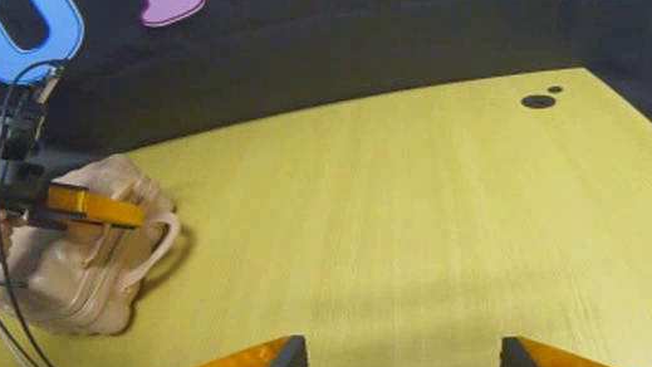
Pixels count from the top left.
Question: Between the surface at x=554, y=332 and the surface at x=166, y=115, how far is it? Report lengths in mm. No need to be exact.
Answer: 808

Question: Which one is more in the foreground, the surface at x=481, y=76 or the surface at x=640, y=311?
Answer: surface at x=640, y=311

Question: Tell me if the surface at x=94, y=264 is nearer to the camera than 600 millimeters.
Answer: Yes.

